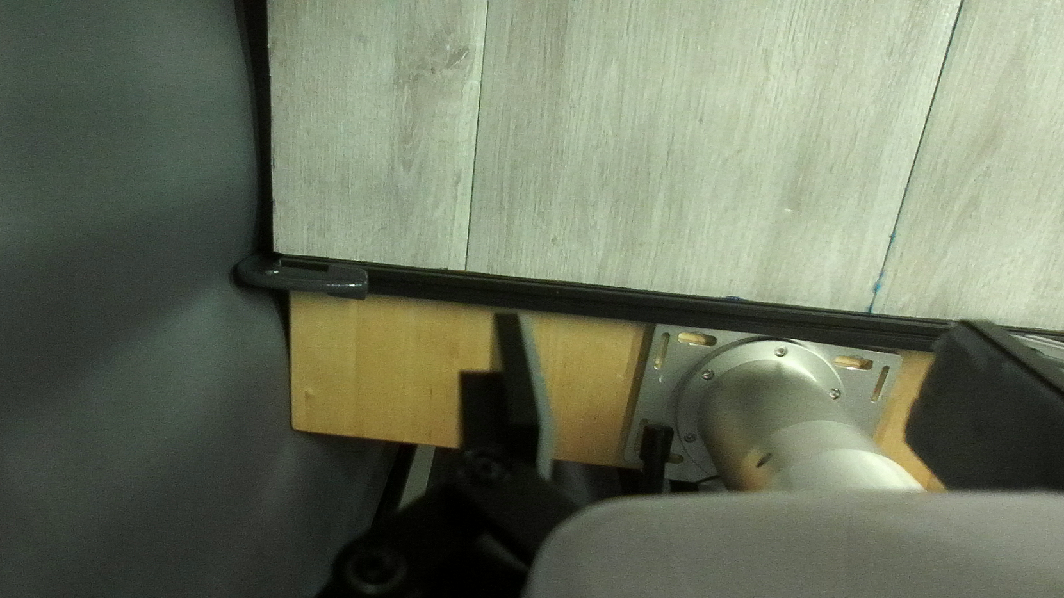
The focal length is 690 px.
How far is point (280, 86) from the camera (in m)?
0.513
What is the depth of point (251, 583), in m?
0.523
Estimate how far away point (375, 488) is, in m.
0.784
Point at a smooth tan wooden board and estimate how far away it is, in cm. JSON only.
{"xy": [374, 61], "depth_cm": 49.9}
